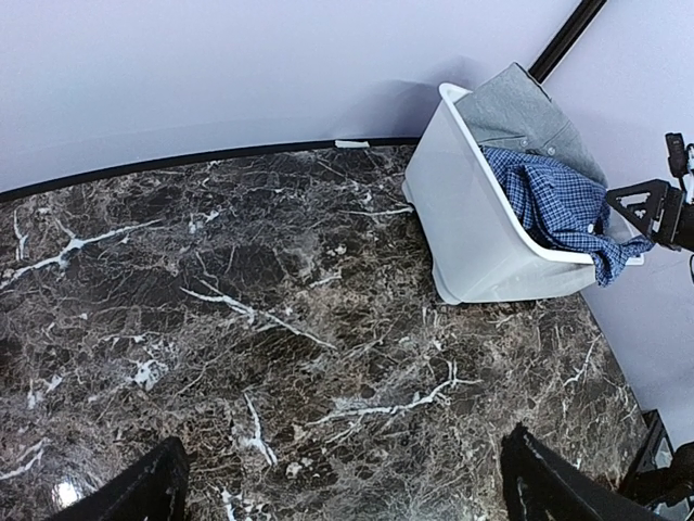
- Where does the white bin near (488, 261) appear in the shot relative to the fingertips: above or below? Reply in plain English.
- The white bin near (488, 261) appears above the fingertips in the shot.
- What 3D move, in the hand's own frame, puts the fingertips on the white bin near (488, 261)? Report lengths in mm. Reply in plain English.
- Go 158 millimeters right, 66 millimeters down and 284 millimeters forward.
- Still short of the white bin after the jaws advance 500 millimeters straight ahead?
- Nope
